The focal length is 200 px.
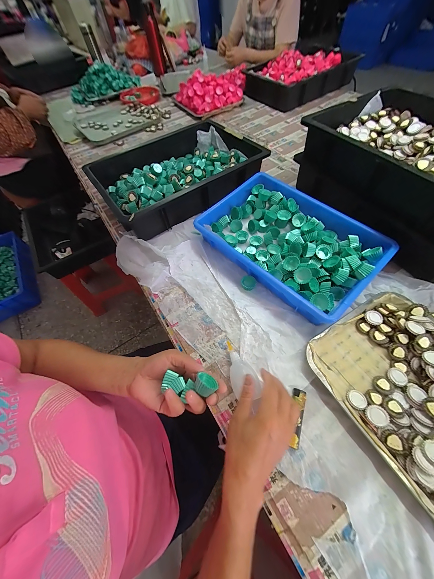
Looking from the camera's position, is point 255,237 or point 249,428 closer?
point 249,428

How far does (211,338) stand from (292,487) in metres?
0.241

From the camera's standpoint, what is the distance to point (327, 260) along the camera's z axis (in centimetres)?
42.4

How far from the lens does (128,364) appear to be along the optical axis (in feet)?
1.071

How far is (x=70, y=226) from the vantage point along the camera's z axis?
37.81 inches

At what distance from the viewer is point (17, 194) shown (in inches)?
44.84

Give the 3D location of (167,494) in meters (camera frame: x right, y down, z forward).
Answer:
(-0.084, 0.349, 0.346)

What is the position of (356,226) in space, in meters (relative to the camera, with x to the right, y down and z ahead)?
(0.301, -0.137, 0.439)

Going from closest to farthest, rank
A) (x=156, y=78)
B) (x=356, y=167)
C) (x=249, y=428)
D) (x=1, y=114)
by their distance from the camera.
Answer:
1. (x=249, y=428)
2. (x=356, y=167)
3. (x=1, y=114)
4. (x=156, y=78)

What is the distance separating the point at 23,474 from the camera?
0.168 metres

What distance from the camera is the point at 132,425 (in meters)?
0.339

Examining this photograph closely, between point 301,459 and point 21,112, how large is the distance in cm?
184.7

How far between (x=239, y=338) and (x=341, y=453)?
0.219 m

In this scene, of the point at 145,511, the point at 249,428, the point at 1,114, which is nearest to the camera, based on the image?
the point at 249,428

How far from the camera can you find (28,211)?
1005 millimetres

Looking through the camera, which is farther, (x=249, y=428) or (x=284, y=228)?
(x=284, y=228)

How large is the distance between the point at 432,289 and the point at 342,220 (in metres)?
0.216

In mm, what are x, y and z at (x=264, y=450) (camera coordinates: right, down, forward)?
(55, 188, 237)

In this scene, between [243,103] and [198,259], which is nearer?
[198,259]

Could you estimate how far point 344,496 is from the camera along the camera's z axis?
26.5cm

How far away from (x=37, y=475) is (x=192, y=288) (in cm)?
34.0

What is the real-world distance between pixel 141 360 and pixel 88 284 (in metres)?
1.300

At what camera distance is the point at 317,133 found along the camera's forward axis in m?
0.463
